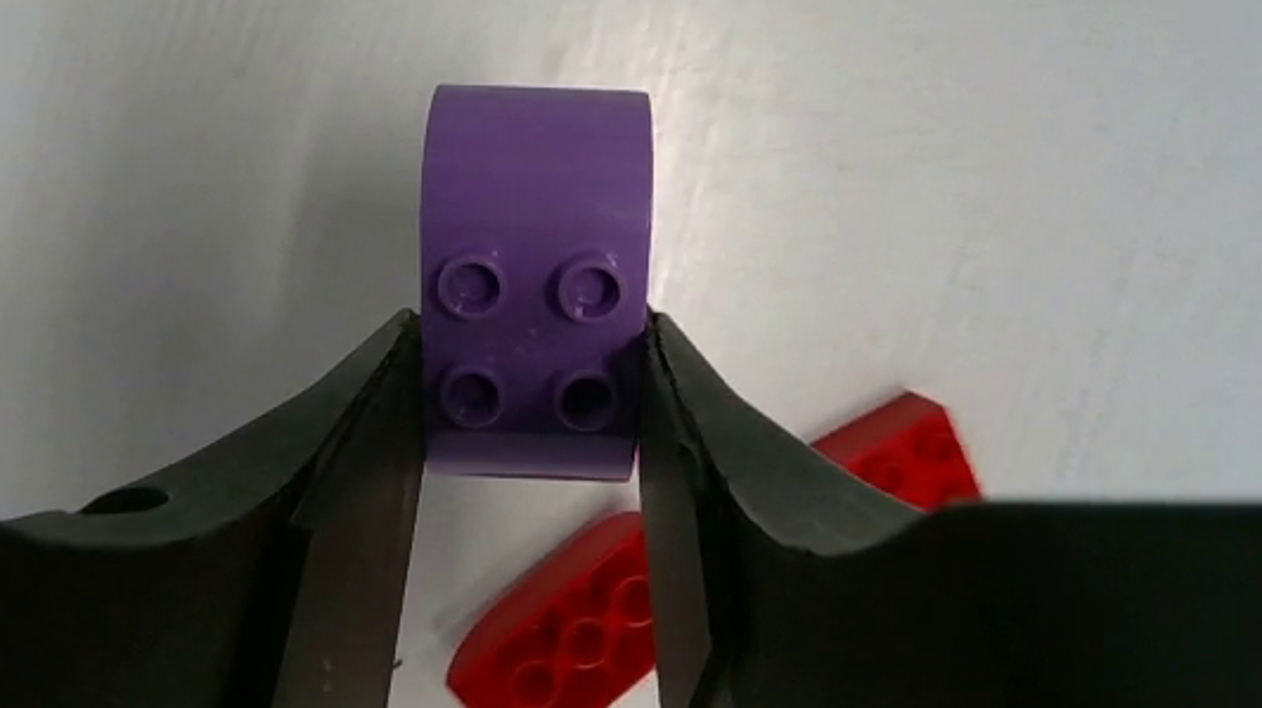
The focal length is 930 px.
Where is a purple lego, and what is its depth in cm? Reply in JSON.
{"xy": [538, 171], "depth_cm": 12.8}
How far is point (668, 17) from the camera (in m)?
0.244
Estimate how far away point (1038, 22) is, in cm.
26.0
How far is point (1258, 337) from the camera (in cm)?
27.5
